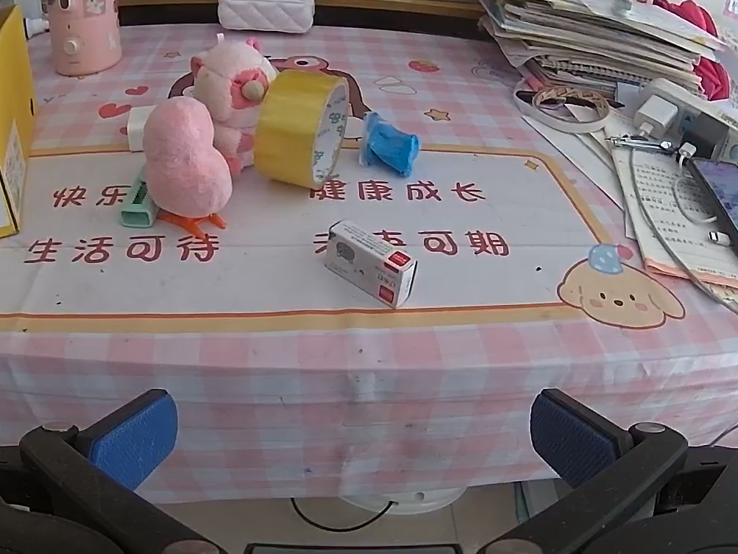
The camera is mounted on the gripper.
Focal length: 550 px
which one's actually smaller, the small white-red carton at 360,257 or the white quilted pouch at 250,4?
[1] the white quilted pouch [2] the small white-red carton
[2] the small white-red carton
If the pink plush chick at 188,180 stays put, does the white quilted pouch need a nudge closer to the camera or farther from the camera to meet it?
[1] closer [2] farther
[1] closer
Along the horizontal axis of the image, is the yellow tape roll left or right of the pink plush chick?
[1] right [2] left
[1] right
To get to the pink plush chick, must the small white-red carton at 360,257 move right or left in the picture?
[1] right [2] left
[2] left
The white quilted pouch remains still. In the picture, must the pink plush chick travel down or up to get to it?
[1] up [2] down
[1] up
